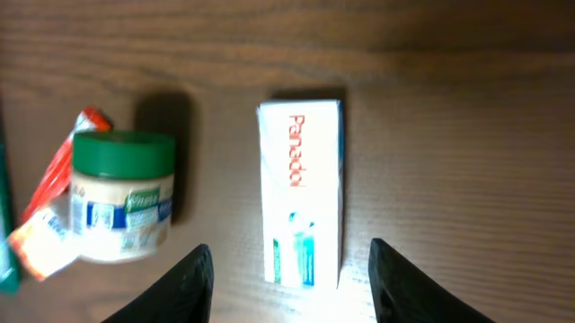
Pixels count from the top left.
jaw tip to the wipes pack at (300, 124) distance ... 10 centimetres.
